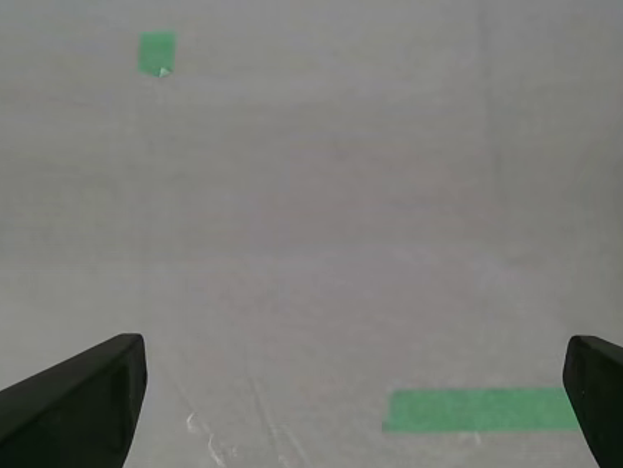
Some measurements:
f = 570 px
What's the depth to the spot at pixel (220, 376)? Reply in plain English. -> The distance from the camera to the spot at pixel (220, 376) is 25.4 cm.
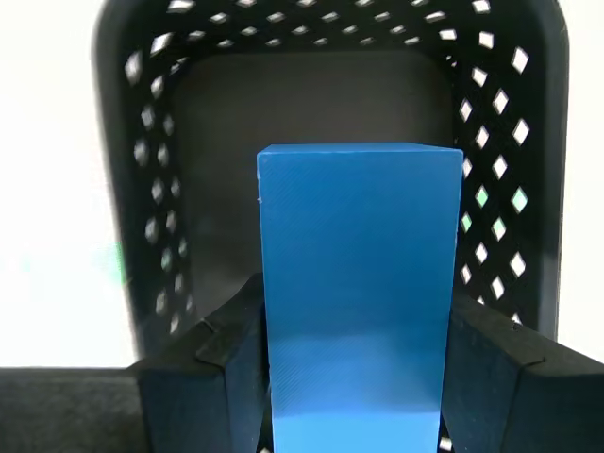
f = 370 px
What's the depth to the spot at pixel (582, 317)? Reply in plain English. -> The distance from the camera to the spot at pixel (582, 317) is 19.9 cm.
